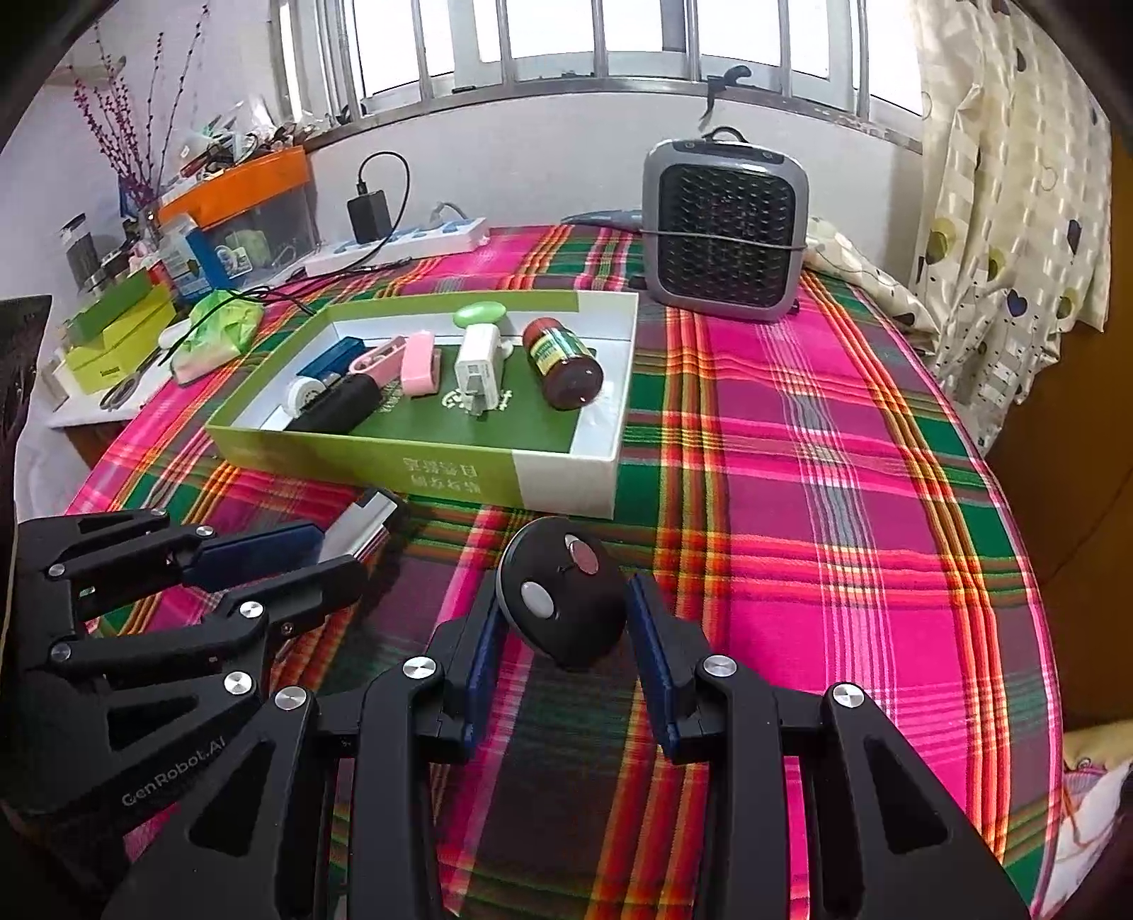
**If the pink clip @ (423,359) should be pushed toward the grey heater, do the fingers go on its right or left side in the camera image?**
Left

**Which way does the grey heater slide in the picture if it's pulled away from the pink clip, right or left?**
Right

**If you scatter-plot the objects' pixel coordinates on matplotlib's default y-up axes without inverting them, which of the grey heater or the round black key fob is plotted lower?**
The grey heater

**Scanning the photo from top to bottom, do you reach the round black key fob before the pink clip?**
No

**Does the pink clip fail to be nearer the lens than the round black key fob?**
Yes

